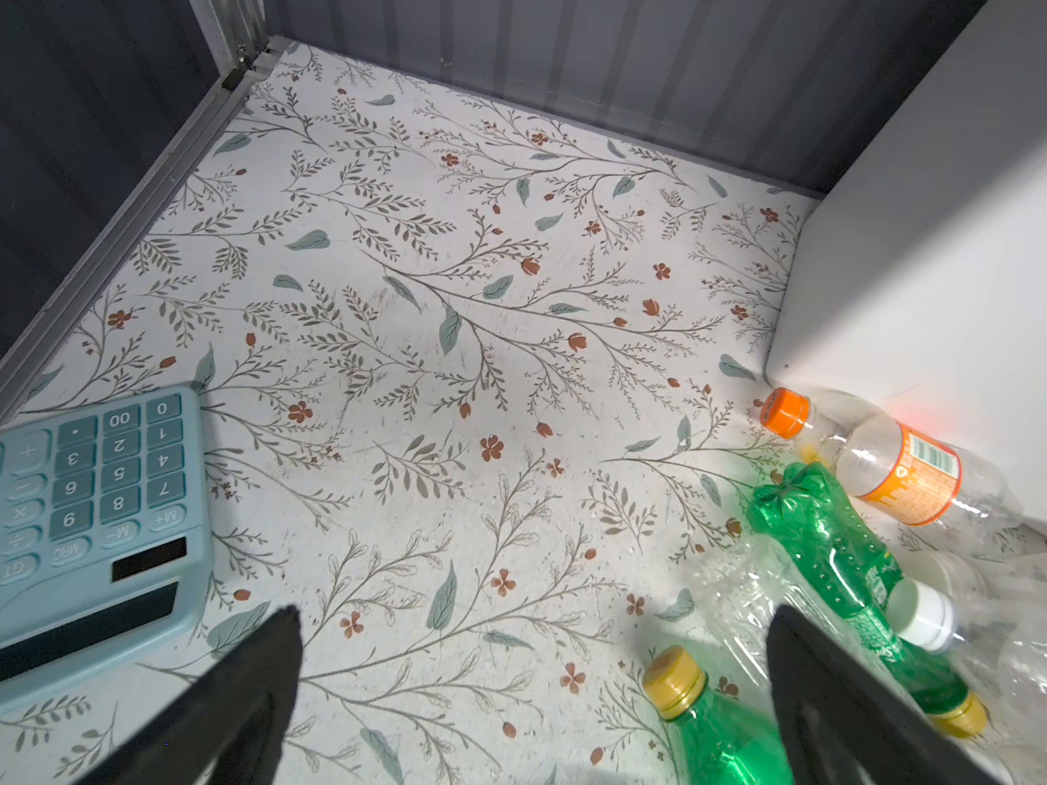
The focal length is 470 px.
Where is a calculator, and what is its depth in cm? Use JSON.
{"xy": [69, 556], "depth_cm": 23.4}
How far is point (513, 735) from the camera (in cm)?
25.3
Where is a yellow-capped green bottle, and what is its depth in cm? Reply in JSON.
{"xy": [729, 737], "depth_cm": 23.4}
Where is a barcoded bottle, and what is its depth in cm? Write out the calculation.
Location: (919, 478)
Opposite edges: (871, 504), (909, 427)
Apparent size = sqrt((909 - 871)^2 + (504 - 427)^2) = 86 px
Physical size ≈ 5.2 cm
Depth = focal length * physical size / apparent size = 470 * 5.2 / 86 = 28.4 cm
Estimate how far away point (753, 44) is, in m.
0.420
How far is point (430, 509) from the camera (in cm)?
29.6
